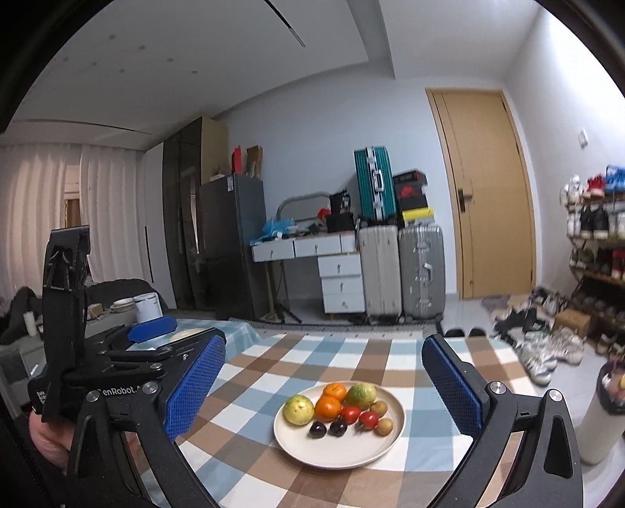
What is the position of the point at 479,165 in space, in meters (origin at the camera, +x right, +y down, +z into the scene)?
(1.473, -1.004, 1.765)

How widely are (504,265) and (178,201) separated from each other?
3.59 metres

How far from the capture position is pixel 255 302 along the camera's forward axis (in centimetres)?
215.4

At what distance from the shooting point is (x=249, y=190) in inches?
84.70

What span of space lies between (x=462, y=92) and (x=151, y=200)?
12.977 ft

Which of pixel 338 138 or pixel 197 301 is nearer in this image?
pixel 338 138

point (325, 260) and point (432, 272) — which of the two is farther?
point (325, 260)

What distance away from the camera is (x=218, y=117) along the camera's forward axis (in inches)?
98.58

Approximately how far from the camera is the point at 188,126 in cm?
222.9

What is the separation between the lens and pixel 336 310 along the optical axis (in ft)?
6.39

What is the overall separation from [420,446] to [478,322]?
1637mm

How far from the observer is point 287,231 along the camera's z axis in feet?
6.89

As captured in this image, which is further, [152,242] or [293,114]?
[152,242]

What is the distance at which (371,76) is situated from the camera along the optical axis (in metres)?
1.88

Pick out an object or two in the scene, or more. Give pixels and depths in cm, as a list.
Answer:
- cream plate (336,449): 25.0 cm

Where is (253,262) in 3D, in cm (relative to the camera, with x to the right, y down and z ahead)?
(-65.0, -8.0, 216.1)

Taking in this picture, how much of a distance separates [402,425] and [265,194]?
254.1cm

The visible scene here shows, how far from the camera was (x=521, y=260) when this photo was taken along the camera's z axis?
5.794ft
